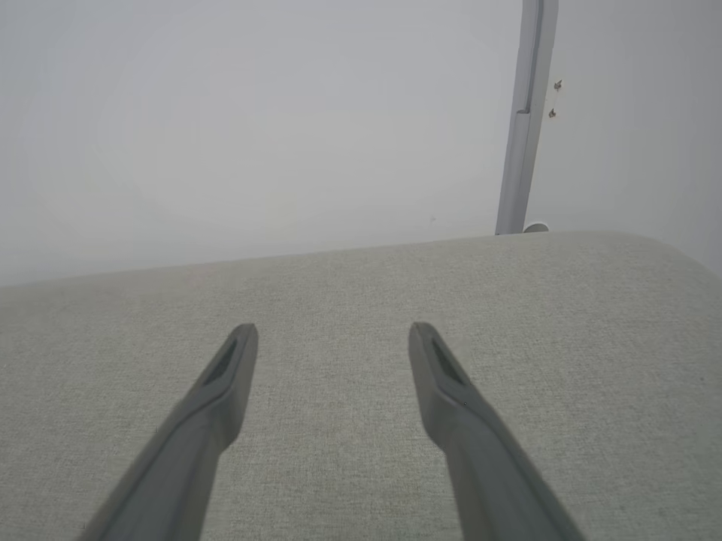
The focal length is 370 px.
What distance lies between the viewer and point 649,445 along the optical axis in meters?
0.23

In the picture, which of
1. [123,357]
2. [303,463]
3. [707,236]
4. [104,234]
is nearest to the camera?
[303,463]

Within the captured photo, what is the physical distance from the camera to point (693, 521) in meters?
0.20

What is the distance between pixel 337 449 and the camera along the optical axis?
0.769 feet

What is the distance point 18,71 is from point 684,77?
3.261ft

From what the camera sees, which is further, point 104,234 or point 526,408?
point 104,234

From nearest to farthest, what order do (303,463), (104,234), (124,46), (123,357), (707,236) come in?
(303,463), (123,357), (124,46), (104,234), (707,236)

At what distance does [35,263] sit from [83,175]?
0.21m

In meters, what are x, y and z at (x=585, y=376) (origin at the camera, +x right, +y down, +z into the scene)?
(0.157, 0.074, 0.275)

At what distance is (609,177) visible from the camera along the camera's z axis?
0.69 meters

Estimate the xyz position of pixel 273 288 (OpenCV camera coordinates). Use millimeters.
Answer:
(-92, 19, 384)

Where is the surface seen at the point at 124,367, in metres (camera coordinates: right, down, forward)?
(-0.201, 0.083, 0.298)

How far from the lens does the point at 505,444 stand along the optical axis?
0.239 ft

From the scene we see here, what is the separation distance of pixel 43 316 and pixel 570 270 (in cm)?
56.0

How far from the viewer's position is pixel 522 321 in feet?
1.06

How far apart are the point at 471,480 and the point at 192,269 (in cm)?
43.9

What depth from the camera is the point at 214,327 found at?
1.095ft

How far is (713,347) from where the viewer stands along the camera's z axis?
29.3 cm

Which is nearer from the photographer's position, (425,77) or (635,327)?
(635,327)

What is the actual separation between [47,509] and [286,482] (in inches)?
6.17

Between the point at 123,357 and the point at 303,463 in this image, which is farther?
the point at 123,357

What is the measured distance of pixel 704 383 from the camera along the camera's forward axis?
26.5 cm

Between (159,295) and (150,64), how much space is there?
0.32 meters
